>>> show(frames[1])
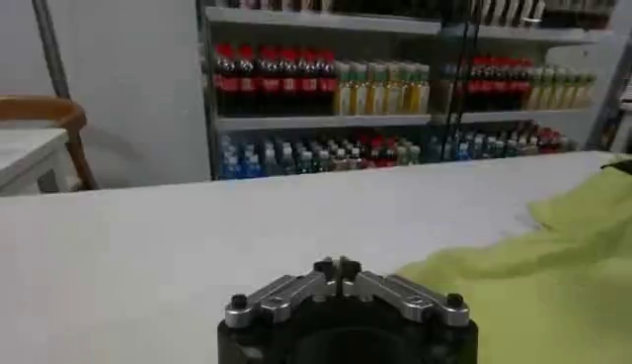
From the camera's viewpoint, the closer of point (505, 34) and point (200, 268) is point (200, 268).
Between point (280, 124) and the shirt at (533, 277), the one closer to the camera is the shirt at (533, 277).
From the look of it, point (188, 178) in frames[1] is 5.8 feet from the camera.
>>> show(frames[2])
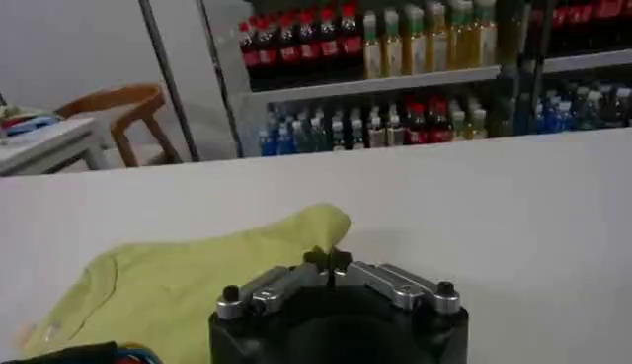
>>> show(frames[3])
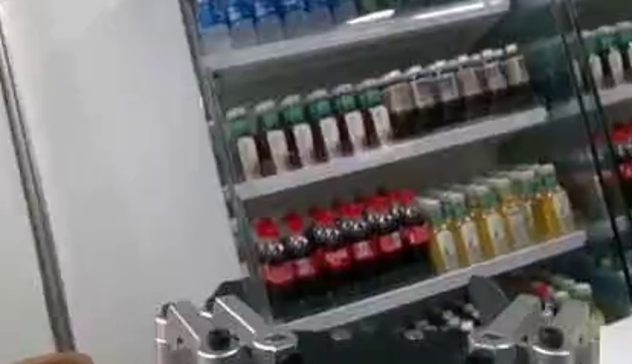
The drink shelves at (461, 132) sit 4.4 feet from the camera.
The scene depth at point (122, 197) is 5.8 feet.
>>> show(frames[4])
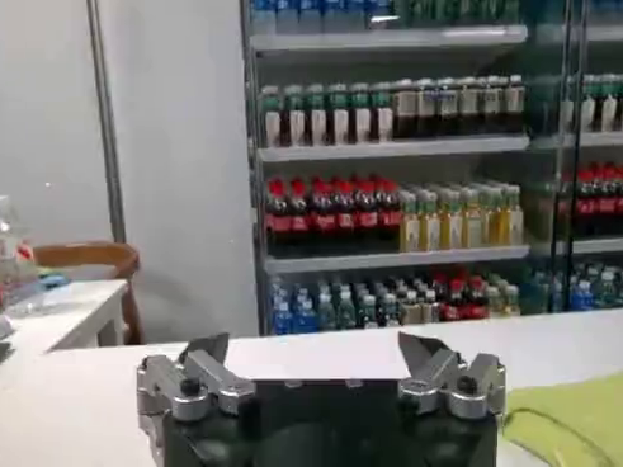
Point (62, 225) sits 6.0 feet from the camera.
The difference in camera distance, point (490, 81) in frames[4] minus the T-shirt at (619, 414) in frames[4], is 3.2 feet.
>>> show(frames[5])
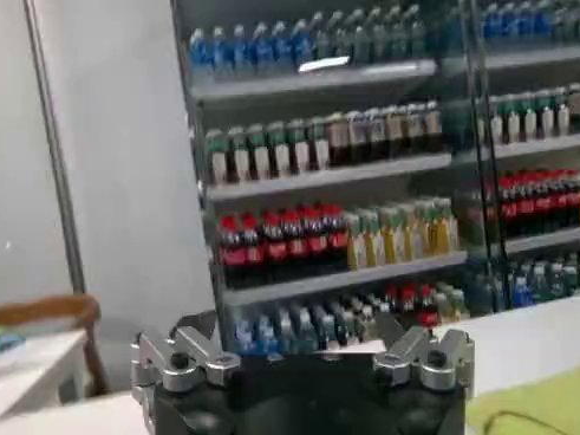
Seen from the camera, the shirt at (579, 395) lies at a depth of 1.4 feet.
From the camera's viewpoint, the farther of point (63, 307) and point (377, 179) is point (377, 179).
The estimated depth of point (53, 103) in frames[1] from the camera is 4.1 feet.
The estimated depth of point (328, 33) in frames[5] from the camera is 4.6 feet.
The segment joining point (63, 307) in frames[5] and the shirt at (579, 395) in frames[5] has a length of 5.3 feet.
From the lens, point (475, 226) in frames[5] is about 4.6 feet away.
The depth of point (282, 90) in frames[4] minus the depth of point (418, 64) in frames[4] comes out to -0.9 feet.
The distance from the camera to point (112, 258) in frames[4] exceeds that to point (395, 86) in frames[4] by 0.7 feet.
